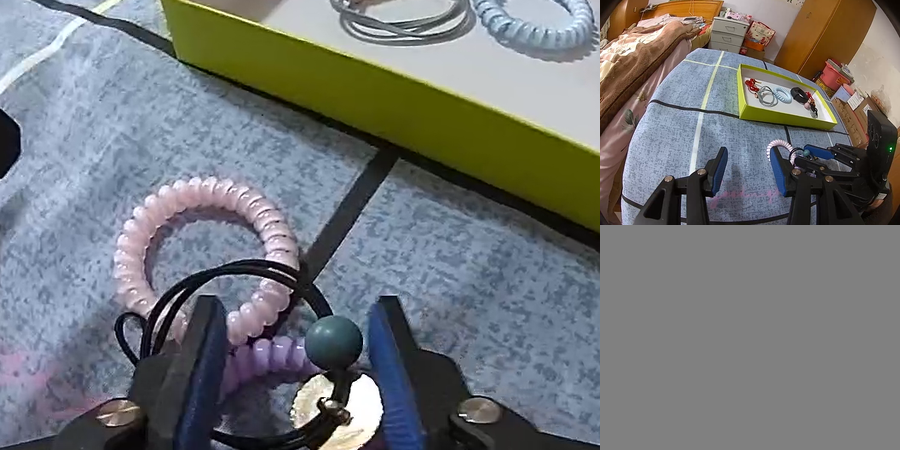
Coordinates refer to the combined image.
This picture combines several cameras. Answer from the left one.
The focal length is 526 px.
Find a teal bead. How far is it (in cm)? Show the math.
Pixel: (333, 342)
Edges: (312, 364), (353, 323)
Span in pixels = √((353 - 312)² + (364 - 323)²) = 58 px
Physical span ≈ 1.3 cm
Depth = focal length · physical span / span in pixels = 526 · 1.3 / 58 = 11.8 cm
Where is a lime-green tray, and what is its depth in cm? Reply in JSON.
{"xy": [511, 130], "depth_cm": 12.7}
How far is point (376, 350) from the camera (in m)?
0.106
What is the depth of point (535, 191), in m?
0.138
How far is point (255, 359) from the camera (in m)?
0.122
